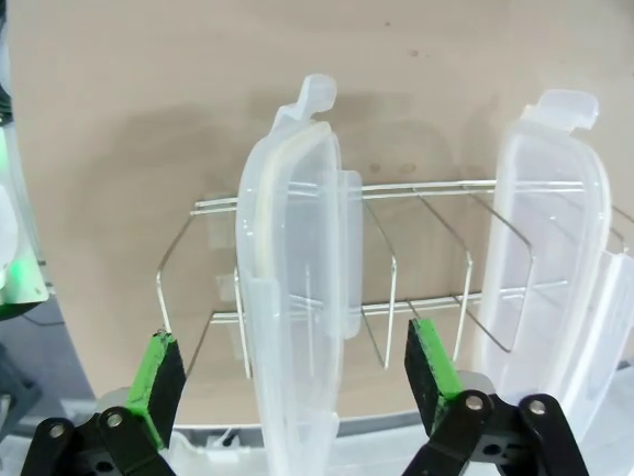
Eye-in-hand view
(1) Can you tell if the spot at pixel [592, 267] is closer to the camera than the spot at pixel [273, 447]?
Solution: yes
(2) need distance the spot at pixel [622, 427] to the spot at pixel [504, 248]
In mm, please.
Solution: 1720 mm
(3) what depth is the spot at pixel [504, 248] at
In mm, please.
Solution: 237 mm
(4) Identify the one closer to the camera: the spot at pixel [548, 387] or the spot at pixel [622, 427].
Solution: the spot at pixel [548, 387]
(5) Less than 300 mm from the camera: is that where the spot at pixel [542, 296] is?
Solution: yes
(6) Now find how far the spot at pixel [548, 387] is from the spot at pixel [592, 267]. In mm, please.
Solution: 59 mm
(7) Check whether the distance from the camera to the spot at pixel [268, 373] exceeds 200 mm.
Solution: no
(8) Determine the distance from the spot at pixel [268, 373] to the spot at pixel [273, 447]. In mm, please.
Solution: 43 mm
